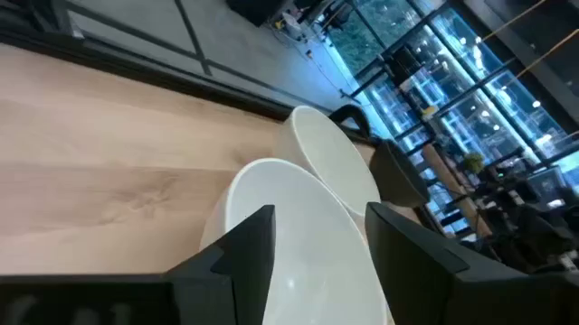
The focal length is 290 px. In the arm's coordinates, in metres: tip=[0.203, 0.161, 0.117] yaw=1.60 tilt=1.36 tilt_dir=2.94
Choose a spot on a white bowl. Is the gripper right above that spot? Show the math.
White bowl: at (324, 287)
Spot straight below the gripper: (149, 322)
Offset right in the picture ≈ 0.112 m
Offset up in the picture ≈ 0.052 m
Picture right, in the arm's axes = (cos(yaw), sin(yaw)) = (cos(1.60), sin(1.60)) = (-0.029, 1.000)
Picture up, in the arm's axes = (-sin(yaw), cos(yaw)) = (-1.000, -0.029)
Move = offset right × picture right + offset up × picture up = 0.112 × (-0.029, 1.000) + 0.052 × (-1.000, -0.029) = (-0.055, 0.110) m
Goal = tip + move = (0.203, 0.161) + (-0.055, 0.110) = (0.148, 0.271) m
Length of the move = √((-0.055)² + 0.110²) = 0.123 m
Lined up (within 0.02 m)? 0.123 ≥ 0.02, so no
